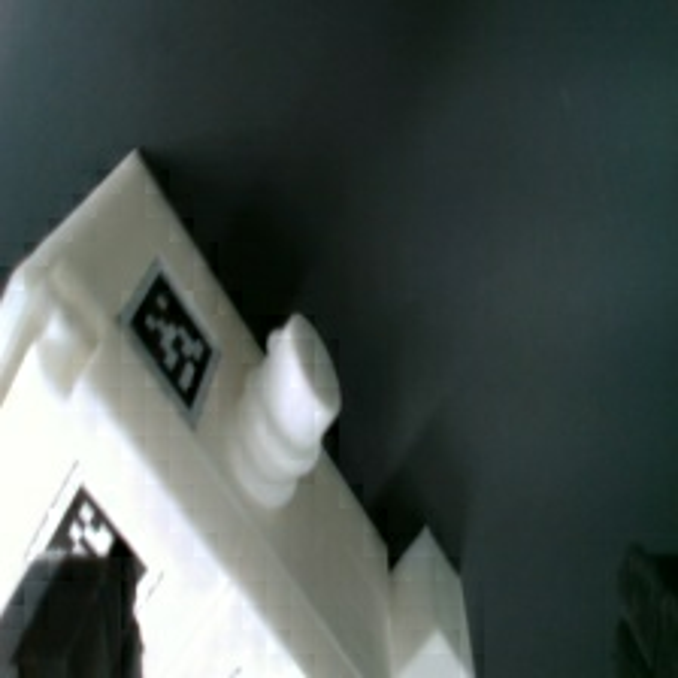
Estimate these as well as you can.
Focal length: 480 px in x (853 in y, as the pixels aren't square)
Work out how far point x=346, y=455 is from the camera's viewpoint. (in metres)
0.175 metres, roughly.
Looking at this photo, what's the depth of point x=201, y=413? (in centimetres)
The camera is 12.9 centimetres from point x=201, y=413.
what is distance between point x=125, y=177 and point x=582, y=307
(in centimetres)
Somewhere around 14.5 centimetres.
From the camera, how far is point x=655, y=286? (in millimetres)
Approximately 154 millimetres.
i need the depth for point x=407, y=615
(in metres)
Around 0.168 metres.
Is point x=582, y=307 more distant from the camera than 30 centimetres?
no
